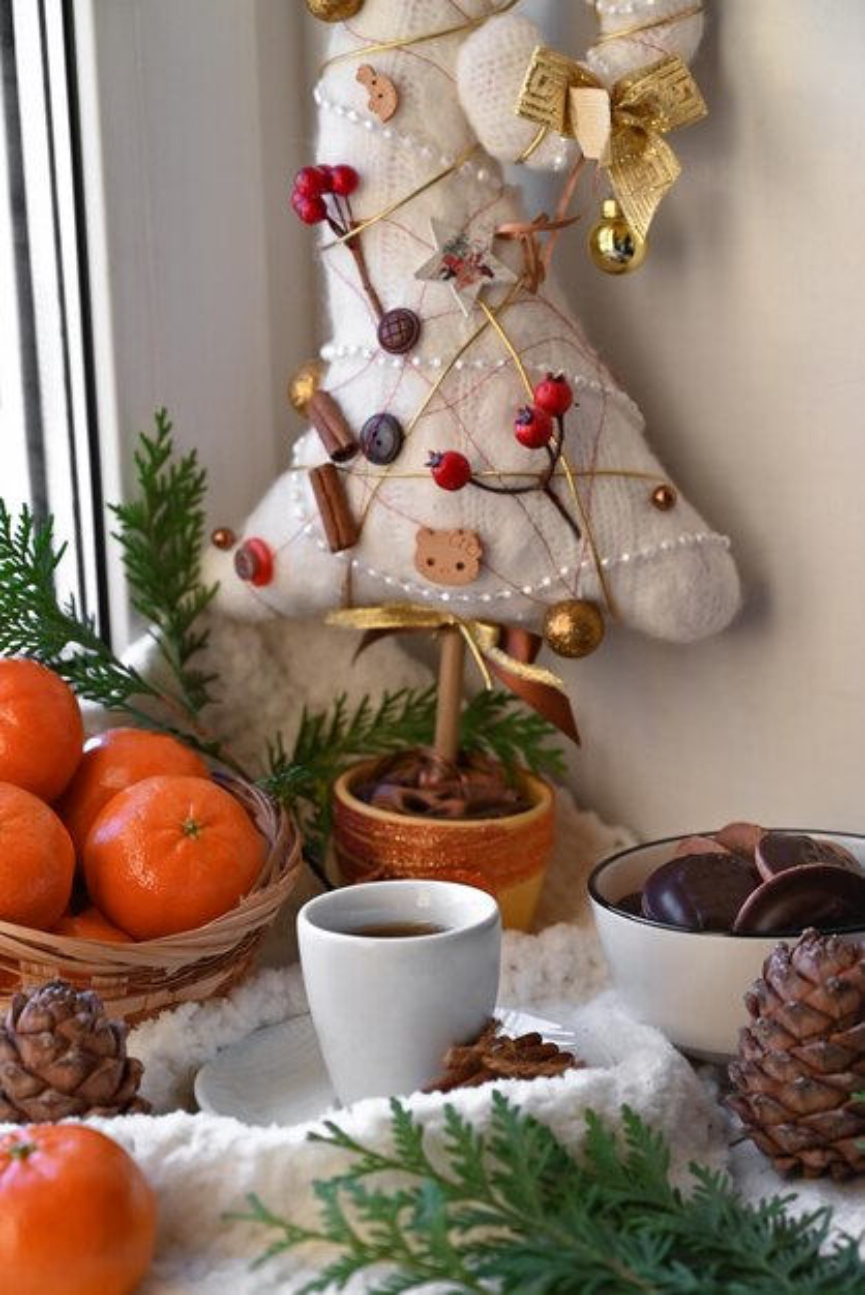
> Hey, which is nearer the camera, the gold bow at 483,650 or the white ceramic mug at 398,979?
The white ceramic mug, it seems.
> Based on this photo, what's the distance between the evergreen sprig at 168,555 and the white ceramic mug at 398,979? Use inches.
Close to 10.3 inches.
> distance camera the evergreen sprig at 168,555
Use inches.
Looks like 38.9 inches.
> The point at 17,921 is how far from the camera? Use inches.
Somewhere near 33.2 inches.
